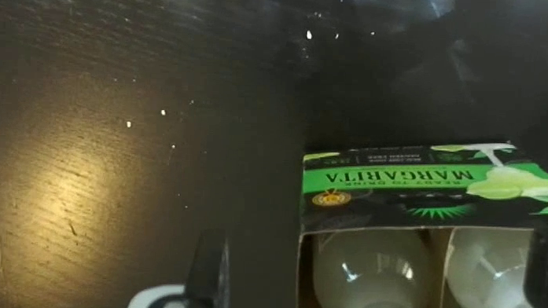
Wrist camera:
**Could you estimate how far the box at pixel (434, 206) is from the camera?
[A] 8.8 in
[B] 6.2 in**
[A]

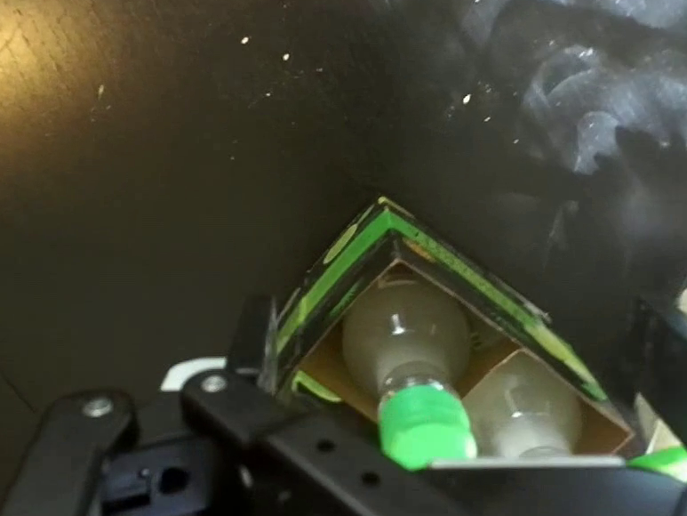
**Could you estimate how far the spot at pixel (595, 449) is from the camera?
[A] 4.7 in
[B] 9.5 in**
[B]

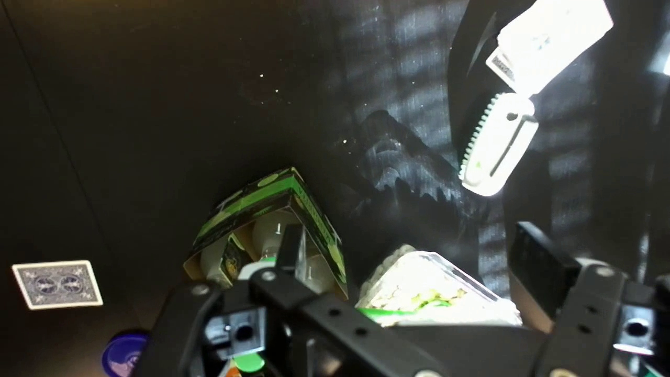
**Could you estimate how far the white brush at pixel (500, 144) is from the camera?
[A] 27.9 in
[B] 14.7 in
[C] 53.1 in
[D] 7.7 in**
[B]

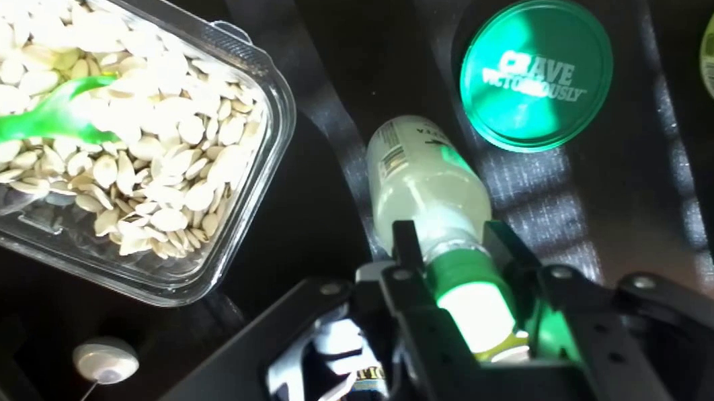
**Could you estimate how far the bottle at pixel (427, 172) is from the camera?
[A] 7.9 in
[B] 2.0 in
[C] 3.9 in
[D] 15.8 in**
[A]

